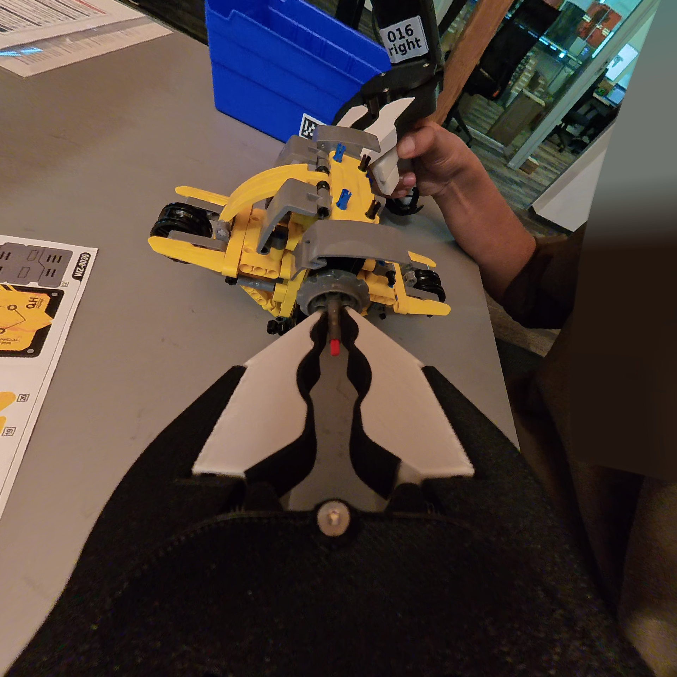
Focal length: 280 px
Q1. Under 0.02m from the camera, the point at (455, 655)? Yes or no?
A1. No.

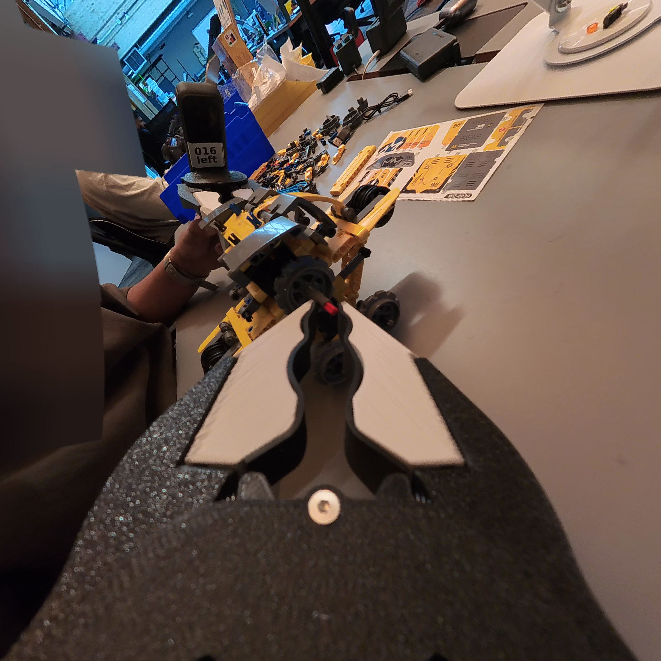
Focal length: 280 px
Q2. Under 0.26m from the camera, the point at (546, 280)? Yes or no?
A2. Yes.

